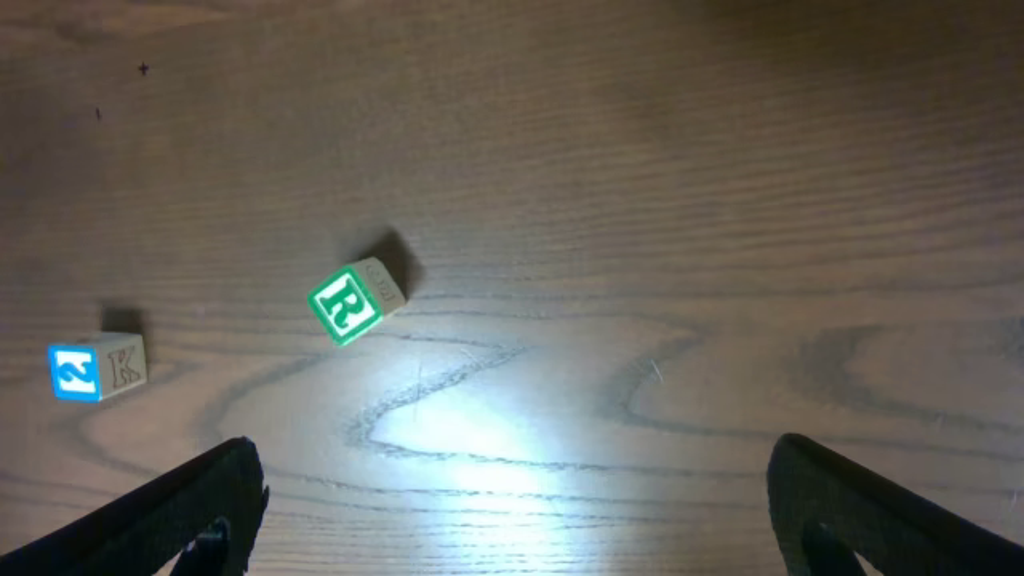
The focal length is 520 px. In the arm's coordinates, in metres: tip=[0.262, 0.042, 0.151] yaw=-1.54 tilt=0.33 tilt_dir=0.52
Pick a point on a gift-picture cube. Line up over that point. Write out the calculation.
Gift-picture cube: at (98, 367)
Going straight down, the gripper lands at: (562, 312)
Gap right in the picture ~ -0.241 m
Gap up in the picture ~ -0.034 m
Picture right, in the arm's axes = (cos(yaw), sin(yaw)) = (cos(-1.54), sin(-1.54)) = (0.031, -1.000)
Picture up, in the arm's axes = (-sin(yaw), cos(yaw)) = (1.000, 0.031)
Move = gap right * picture right + gap up * picture up = -0.241 * (0.031, -1.000) + (-0.034) * (1.000, 0.031) = (-0.041, 0.240) m
New position = tip + move = (0.262, 0.042) + (-0.041, 0.240) = (0.221, 0.282) m
Length of the move = sqrt((-0.041)**2 + 0.240**2) = 0.243 m
Lined up to begin with (within 0.02 m)? 0.243 >= 0.02, so no
